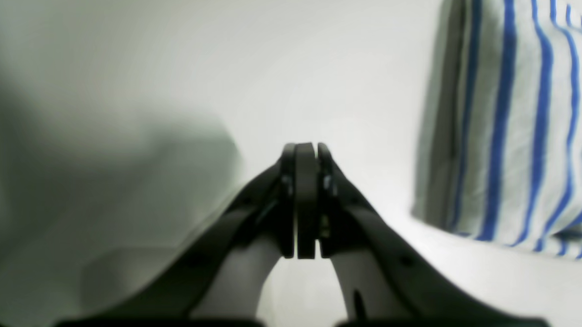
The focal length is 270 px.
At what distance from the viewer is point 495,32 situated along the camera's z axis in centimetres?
16.2

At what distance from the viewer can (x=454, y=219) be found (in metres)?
0.164

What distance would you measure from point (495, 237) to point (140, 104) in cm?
22.3

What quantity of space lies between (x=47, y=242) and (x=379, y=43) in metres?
0.227

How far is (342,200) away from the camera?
0.083 meters

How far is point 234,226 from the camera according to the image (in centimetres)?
7.4

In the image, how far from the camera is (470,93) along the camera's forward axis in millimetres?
167

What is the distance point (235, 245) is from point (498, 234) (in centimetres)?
16.2

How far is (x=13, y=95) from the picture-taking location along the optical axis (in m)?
0.158

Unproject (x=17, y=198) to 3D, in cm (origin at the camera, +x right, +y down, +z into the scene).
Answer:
(-15.1, 1.9, 15.3)

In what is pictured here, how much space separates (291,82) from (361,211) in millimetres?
110

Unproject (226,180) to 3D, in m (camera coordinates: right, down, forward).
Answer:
(-0.037, 0.010, 0.157)

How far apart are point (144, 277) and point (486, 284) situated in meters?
0.208

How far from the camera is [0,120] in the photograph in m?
0.157

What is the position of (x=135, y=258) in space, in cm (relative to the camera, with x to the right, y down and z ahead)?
(-8.6, 5.2, 15.1)

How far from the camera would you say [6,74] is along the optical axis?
16.0cm

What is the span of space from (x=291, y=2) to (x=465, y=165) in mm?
149

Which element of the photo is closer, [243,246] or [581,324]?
[243,246]

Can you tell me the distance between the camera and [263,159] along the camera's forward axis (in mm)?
160

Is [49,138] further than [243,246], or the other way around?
[49,138]

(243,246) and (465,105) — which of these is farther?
(465,105)
